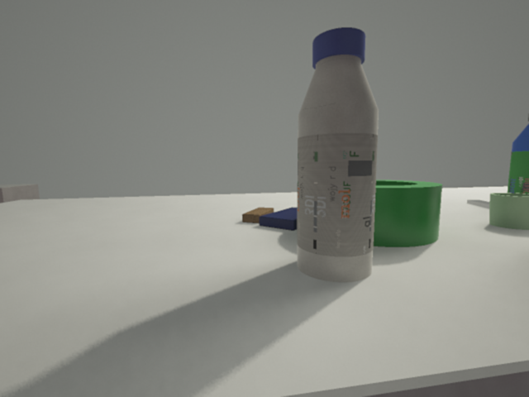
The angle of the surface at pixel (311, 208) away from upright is 0 degrees.
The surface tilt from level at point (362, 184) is 90 degrees.
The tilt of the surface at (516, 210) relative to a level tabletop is 87 degrees.
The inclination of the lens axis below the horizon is 7 degrees.
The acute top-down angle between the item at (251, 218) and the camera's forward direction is 21 degrees.
